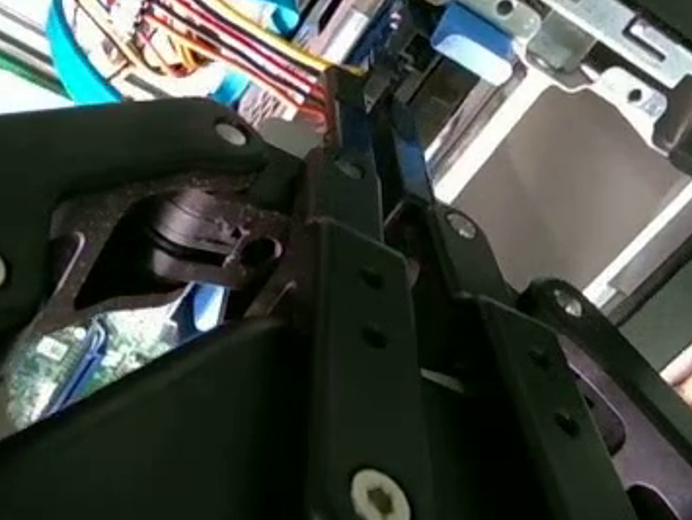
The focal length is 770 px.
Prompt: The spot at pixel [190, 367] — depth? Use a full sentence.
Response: Relative to the camera, the spot at pixel [190, 367] sits at a depth of 8.0cm.

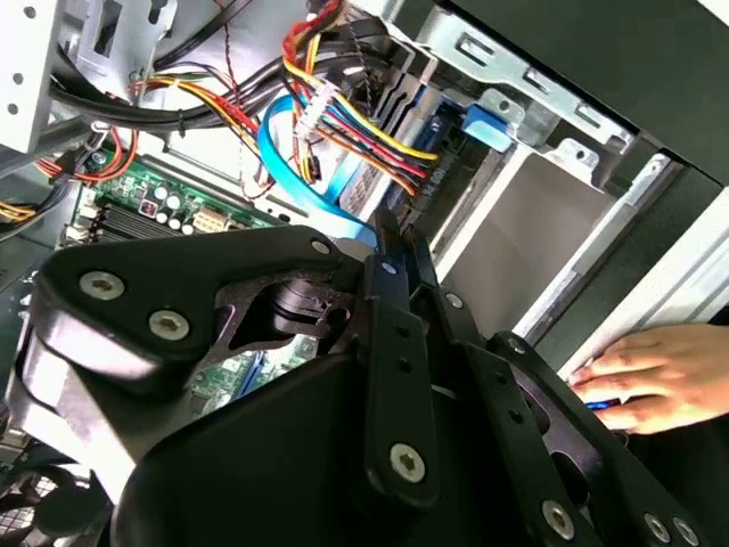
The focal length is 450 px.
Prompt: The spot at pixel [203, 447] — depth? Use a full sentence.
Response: Relative to the camera, the spot at pixel [203, 447] sits at a depth of 6.1cm.

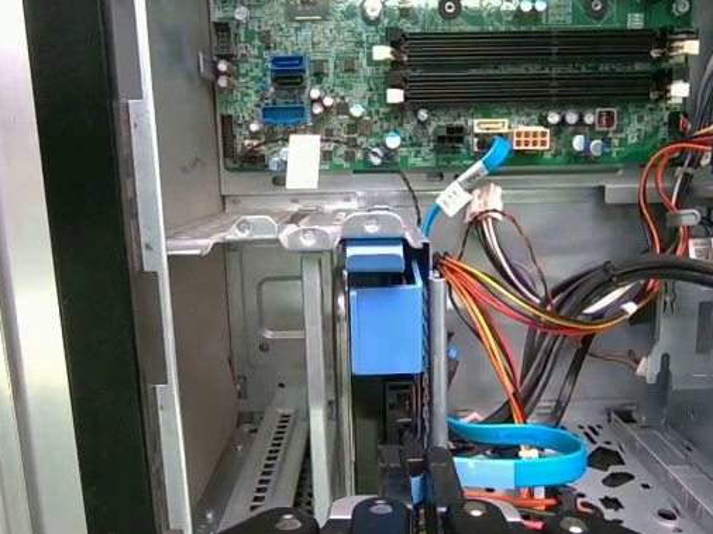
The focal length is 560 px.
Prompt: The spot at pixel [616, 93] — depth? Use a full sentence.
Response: Relative to the camera, the spot at pixel [616, 93] sits at a depth of 28.3cm.

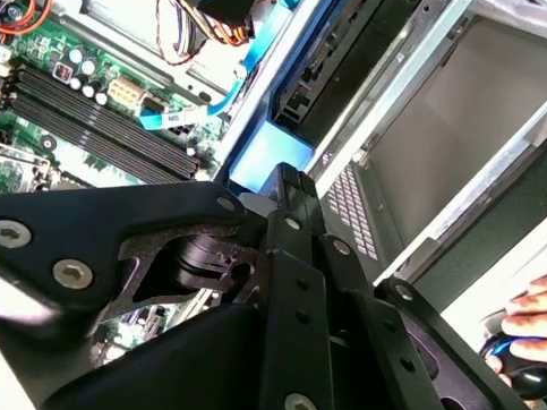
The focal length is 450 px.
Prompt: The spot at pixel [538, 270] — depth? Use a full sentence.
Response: Relative to the camera, the spot at pixel [538, 270] sits at a depth of 37.6cm.

